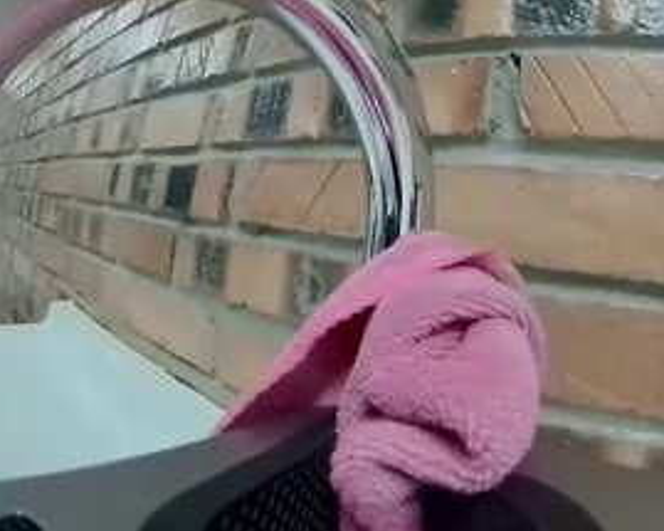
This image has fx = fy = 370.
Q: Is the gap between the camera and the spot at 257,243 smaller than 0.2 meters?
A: No.
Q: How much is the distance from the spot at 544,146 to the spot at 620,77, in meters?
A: I get 0.05 meters.
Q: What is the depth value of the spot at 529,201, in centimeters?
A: It's 16 centimeters away.
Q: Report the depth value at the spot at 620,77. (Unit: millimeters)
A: Roughly 133 millimeters from the viewpoint.
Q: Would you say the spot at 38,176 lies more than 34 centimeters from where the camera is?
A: Yes.
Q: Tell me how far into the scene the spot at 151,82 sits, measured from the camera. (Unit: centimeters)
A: Estimated at 37 centimeters.
